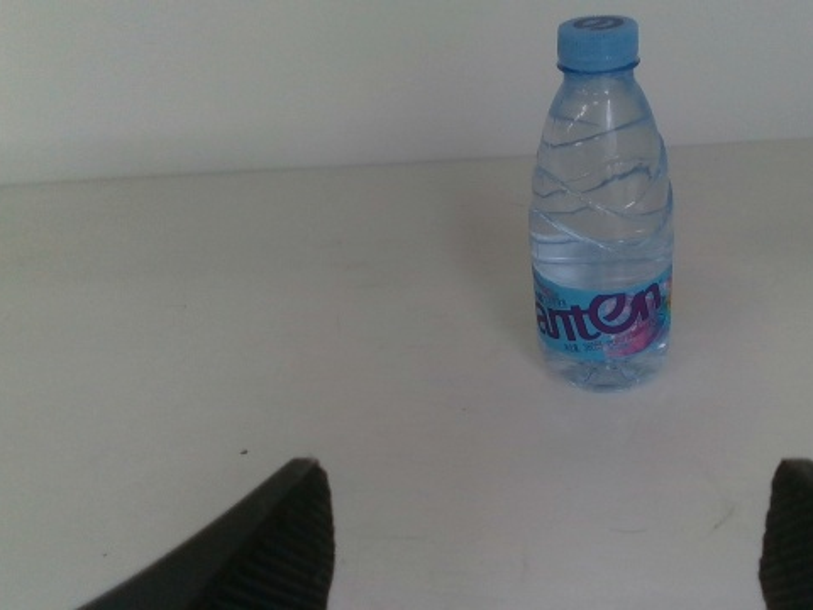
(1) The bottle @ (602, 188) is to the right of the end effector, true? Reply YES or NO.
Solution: YES
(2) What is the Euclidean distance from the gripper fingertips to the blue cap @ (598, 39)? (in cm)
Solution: 21
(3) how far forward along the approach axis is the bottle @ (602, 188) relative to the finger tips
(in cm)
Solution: 21
